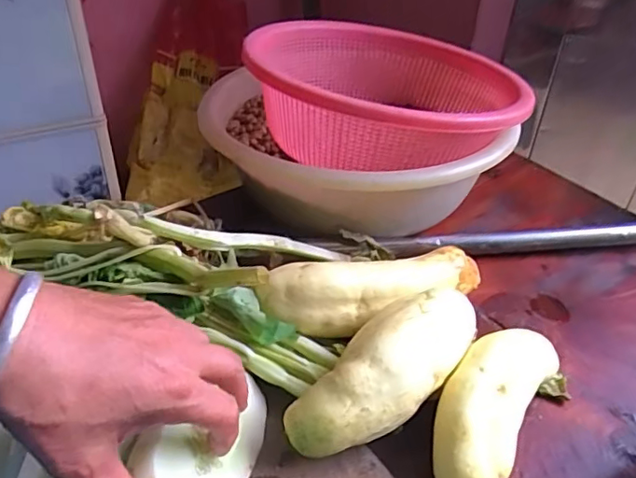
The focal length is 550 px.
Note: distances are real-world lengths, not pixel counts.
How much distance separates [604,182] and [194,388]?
837 mm

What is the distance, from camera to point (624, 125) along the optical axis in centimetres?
85.1

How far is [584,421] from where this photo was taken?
1.312ft

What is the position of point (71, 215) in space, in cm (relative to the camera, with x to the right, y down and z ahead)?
(-18.9, -1.8, 42.3)

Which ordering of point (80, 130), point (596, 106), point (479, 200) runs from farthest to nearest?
point (80, 130) → point (596, 106) → point (479, 200)

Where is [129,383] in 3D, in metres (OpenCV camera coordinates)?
(-0.086, 0.066, 0.252)

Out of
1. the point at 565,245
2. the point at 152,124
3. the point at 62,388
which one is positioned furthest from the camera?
the point at 152,124

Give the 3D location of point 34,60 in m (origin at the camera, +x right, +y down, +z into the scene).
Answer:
(-0.654, -0.411, 1.272)

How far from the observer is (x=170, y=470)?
0.30 meters

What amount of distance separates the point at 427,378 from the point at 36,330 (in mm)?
230

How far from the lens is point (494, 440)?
1.108ft

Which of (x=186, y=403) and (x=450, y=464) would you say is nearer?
(x=186, y=403)

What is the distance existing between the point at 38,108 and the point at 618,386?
1391 millimetres

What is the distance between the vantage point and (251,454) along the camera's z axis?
35.1 centimetres

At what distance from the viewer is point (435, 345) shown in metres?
0.37

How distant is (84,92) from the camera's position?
138.0cm

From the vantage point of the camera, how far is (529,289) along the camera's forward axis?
51.0 cm

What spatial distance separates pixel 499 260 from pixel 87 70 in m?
1.17

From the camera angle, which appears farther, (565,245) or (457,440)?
(565,245)

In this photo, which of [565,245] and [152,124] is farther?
[152,124]

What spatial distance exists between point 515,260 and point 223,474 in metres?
0.35

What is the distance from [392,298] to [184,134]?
1.04 metres

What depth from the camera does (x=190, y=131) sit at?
1.35 meters
